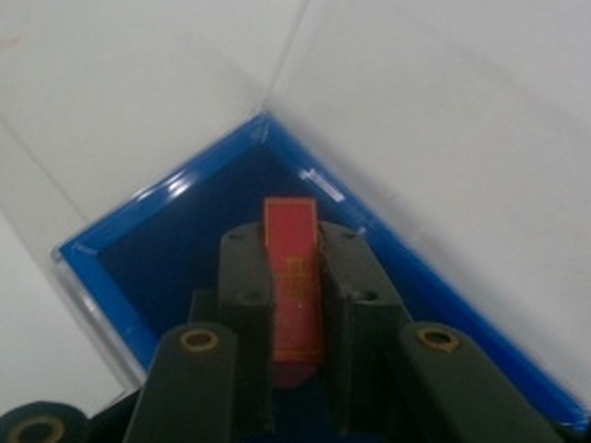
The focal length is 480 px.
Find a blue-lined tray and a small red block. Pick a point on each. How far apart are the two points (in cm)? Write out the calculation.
Blue-lined tray: at (109, 293), depth ≈ 14.0 cm
Small red block: at (293, 293), depth ≈ 9.3 cm
Difference across the image ≈ 4.9 cm
Depth difference = 14.0 − 9.3 = 4.7 cm
Total distance = √(difference across the image² + depth difference²) = √(4.9² + 4.7²) = 6.8 cm
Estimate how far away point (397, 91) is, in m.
0.193
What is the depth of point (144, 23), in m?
0.209
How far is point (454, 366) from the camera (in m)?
0.064
